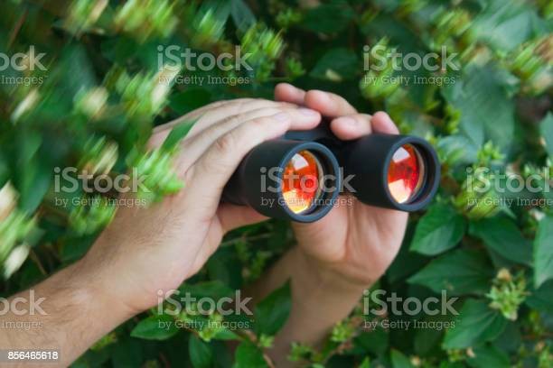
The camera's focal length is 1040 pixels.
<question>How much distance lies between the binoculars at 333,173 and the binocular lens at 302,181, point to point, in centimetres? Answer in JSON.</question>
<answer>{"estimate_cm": 2.3}</answer>
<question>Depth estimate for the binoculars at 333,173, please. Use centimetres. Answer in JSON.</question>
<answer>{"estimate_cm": 66.6}</answer>
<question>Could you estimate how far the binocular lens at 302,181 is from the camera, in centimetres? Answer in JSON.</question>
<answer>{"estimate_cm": 67.7}</answer>
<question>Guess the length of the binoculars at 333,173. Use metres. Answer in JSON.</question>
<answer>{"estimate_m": 0.137}</answer>
